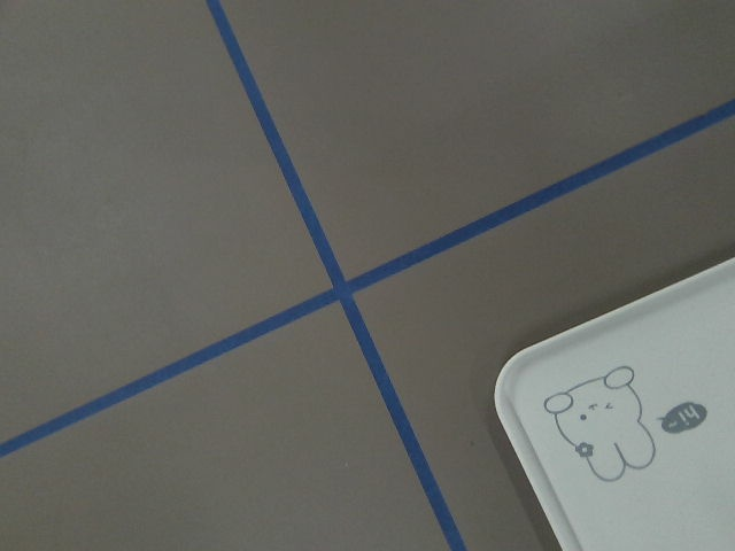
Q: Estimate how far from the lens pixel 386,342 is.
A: ~37.5 cm
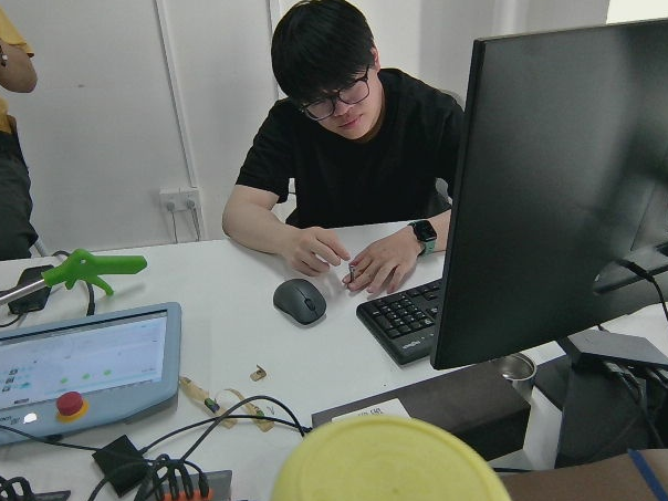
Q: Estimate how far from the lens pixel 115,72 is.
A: ~199.2 cm
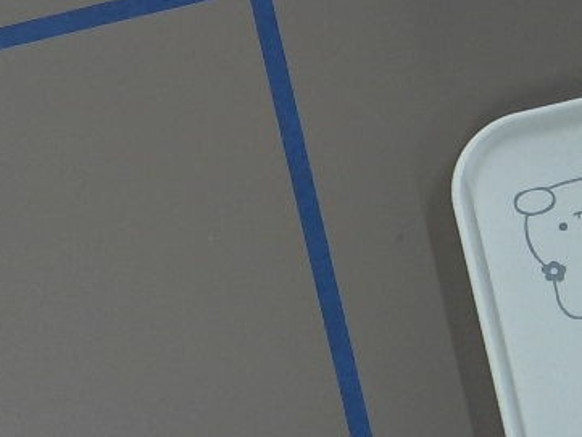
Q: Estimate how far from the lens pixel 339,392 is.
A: ~35.4 cm
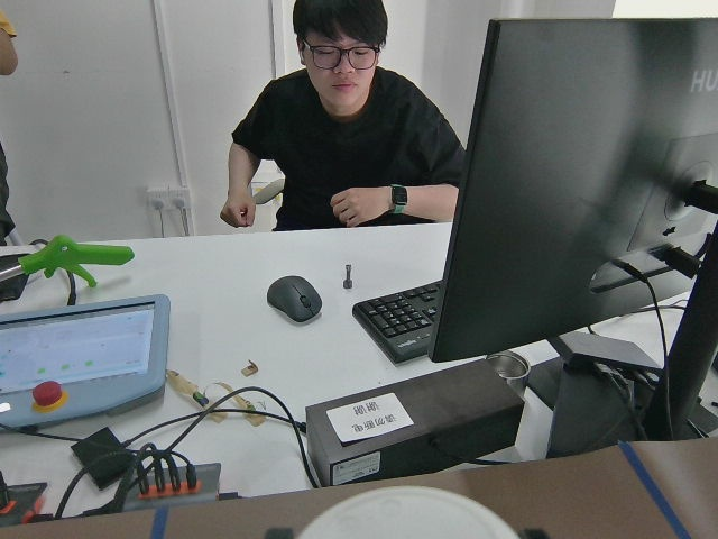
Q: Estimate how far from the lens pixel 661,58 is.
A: ~41.7 cm
